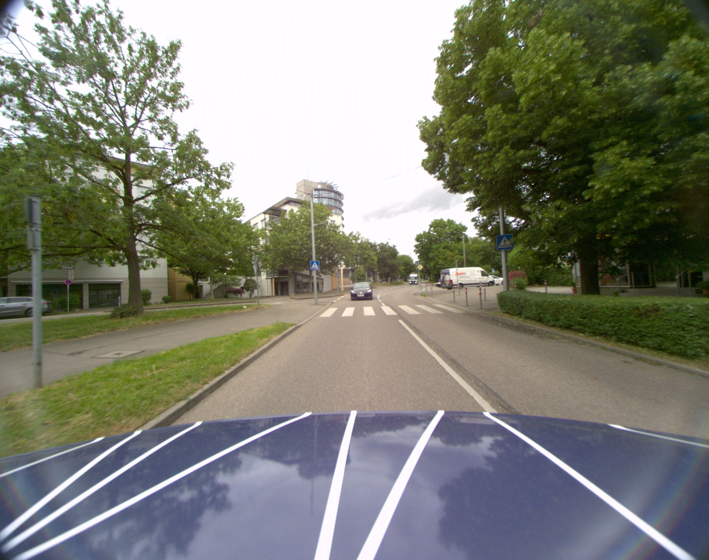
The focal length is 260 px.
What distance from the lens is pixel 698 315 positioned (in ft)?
13.1

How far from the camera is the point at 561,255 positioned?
23.6ft

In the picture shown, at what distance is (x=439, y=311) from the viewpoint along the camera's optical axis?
12477 mm

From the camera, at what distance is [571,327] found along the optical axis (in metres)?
6.27

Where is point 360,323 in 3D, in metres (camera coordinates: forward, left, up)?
(9.77, -0.23, -1.65)

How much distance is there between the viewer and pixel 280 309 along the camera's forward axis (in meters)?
15.7

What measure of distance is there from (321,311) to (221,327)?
592 centimetres

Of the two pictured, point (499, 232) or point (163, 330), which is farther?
point (499, 232)

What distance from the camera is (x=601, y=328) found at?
18.0 ft

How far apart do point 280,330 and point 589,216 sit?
8553mm

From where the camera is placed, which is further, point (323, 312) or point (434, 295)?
point (434, 295)

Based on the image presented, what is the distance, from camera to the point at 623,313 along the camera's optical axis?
498 cm

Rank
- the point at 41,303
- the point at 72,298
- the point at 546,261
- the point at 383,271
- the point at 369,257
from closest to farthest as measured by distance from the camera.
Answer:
the point at 546,261 → the point at 41,303 → the point at 72,298 → the point at 369,257 → the point at 383,271

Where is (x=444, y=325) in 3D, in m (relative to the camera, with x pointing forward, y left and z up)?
(8.93, -3.13, -1.56)

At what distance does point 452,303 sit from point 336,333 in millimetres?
9499

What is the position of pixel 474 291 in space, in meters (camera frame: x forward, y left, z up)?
(23.29, -10.79, -1.06)

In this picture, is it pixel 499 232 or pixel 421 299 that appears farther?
pixel 421 299

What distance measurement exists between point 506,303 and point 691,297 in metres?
6.82

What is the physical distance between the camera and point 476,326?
8516 mm

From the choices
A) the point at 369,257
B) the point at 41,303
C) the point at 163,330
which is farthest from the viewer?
the point at 369,257

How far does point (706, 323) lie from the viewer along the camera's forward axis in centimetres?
395

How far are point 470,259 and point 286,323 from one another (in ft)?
159

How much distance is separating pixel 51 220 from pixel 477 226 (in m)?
15.1
